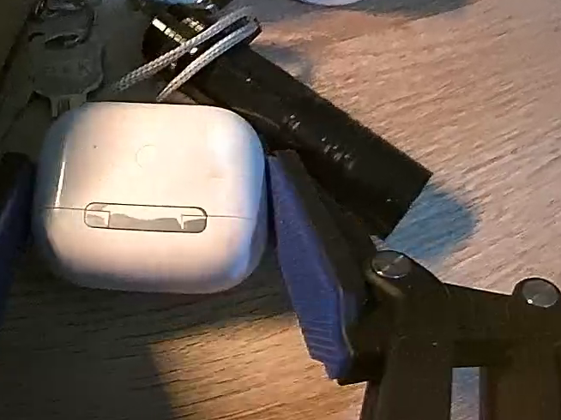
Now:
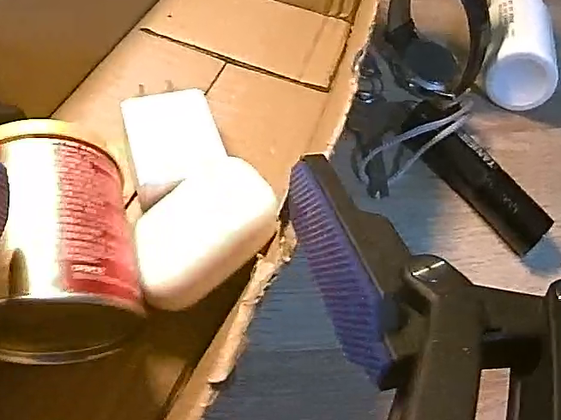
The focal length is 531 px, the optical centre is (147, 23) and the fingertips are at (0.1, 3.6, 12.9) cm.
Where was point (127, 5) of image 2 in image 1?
out of view
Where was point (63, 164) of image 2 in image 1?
out of view
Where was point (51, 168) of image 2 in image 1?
out of view
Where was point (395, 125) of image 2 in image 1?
[118, 73]
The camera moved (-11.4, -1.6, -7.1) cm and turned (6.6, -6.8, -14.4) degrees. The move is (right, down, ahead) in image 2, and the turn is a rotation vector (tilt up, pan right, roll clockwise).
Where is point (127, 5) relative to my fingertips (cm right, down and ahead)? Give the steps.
Same point in image 1: out of view, so can't triangulate
Estimated depth: about 27.3 cm
Right of the camera = (x - centre x) * depth / focal length = (127 - 147) * 27.3 / 531 = -1.0 cm
Down from the camera = (y - centre y) * depth / focal length = (5 - 23) * 27.3 / 531 = -0.9 cm
From the fingertips = (right, down, depth) - fingertips = (-1.0, -0.9, 27.3) - (0.1, 3.6, 12.9) = (-1.1, -4.5, 14.4) cm
Is that point where the fingertips would close? no
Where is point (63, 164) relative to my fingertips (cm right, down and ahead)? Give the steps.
Same point in image 1: out of view, so can't triangulate
Estimated depth: about 15.2 cm
Right of the camera: about -2.5 cm
Down from the camera: about 4.2 cm
From the fingertips = (right, down, depth) - fingertips = (-2.5, 4.2, 15.2) - (0.1, 3.6, 12.9) = (-2.6, 0.6, 2.3) cm
Is that point where the fingertips would close? no
